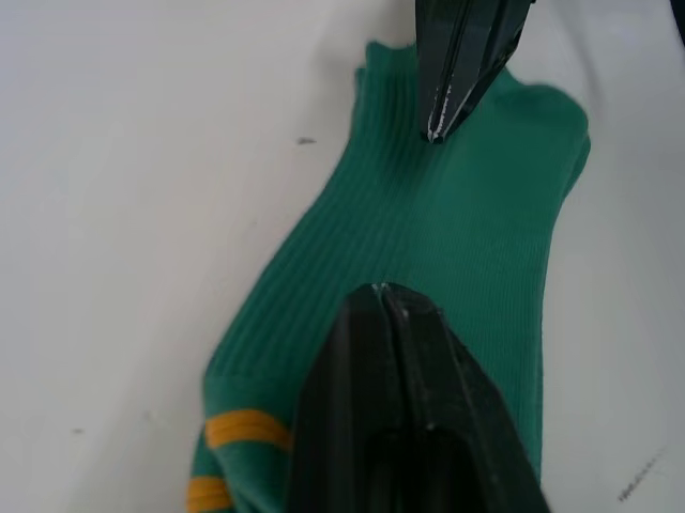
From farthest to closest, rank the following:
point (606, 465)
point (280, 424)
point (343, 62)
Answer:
point (343, 62)
point (606, 465)
point (280, 424)

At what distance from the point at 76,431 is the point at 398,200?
107mm

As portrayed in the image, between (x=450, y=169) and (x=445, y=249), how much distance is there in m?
0.033

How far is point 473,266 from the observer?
0.400 feet

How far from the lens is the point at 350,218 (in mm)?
124

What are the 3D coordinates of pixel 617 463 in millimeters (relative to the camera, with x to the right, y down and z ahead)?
(67, 51, 103)

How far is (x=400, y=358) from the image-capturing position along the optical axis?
0.065m

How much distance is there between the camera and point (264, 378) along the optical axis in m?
0.083

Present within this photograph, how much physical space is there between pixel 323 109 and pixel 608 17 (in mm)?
179

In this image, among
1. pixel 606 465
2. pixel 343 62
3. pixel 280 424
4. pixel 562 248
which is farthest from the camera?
pixel 343 62

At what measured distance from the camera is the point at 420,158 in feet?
0.465

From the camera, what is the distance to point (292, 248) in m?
0.116

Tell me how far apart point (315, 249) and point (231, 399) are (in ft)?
0.151

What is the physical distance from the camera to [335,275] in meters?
0.109

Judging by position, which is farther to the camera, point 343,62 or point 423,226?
point 343,62

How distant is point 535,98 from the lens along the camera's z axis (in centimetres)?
17.3

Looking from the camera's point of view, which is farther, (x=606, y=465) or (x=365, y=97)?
(x=365, y=97)

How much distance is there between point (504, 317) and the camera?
115 millimetres

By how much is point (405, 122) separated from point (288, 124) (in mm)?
48

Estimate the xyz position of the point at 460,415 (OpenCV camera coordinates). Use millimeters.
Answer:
(16, 22, 58)

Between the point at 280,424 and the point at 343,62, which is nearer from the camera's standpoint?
the point at 280,424

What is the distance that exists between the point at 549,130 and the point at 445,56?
0.061 meters

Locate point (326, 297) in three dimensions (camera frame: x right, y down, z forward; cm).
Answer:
(-0.4, 1.0, 10.3)
